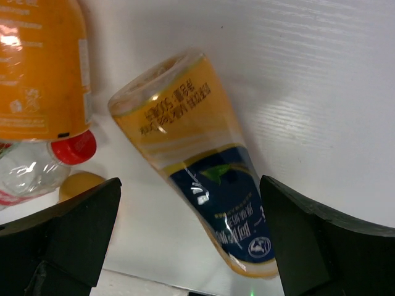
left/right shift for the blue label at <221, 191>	1.9 cm right
